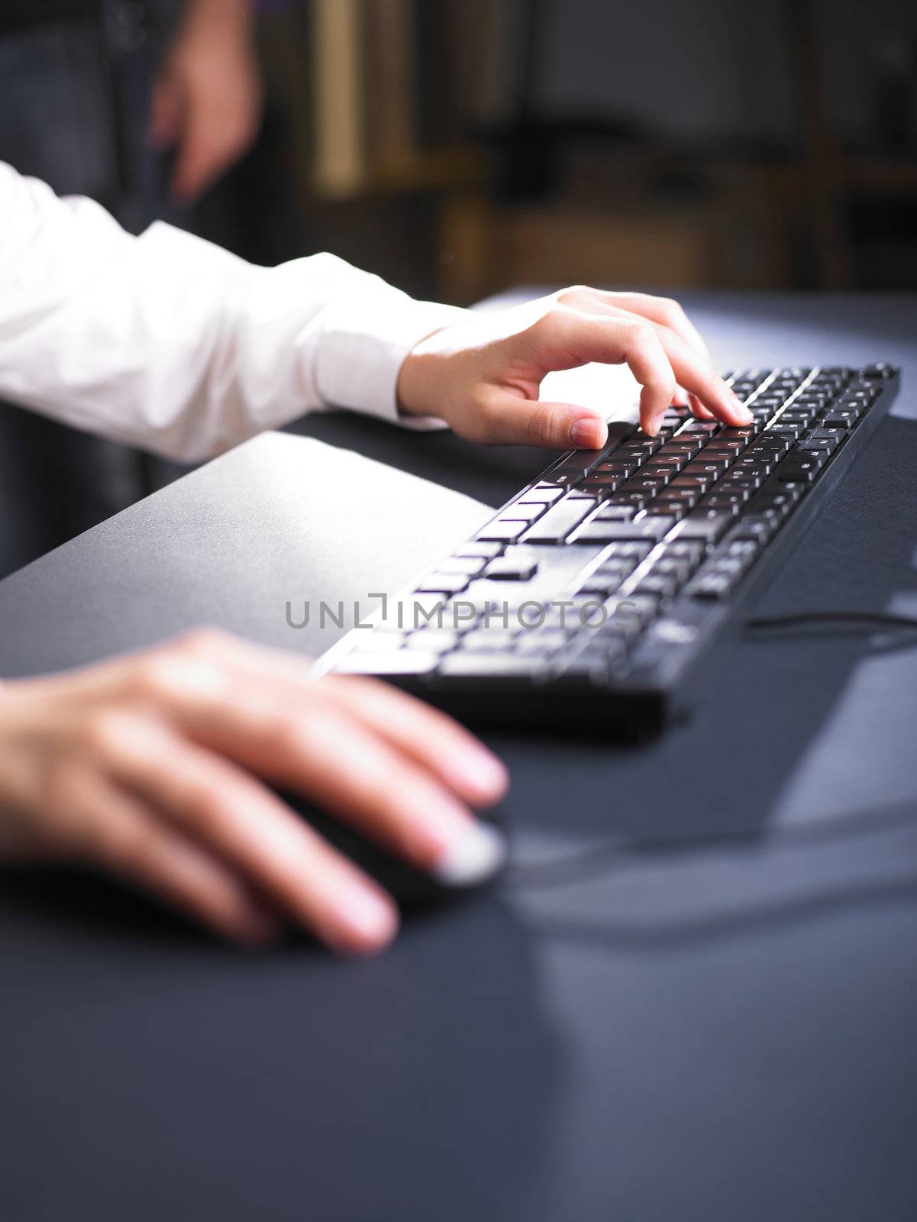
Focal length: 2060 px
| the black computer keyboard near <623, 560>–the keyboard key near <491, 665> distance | 4.6 in |
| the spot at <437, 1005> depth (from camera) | 26.8 in |
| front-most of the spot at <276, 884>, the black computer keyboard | The spot at <276, 884> |
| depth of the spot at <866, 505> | 42.4 in |
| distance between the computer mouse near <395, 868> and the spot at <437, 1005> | 2.3 in |
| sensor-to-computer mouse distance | 28.3 in |
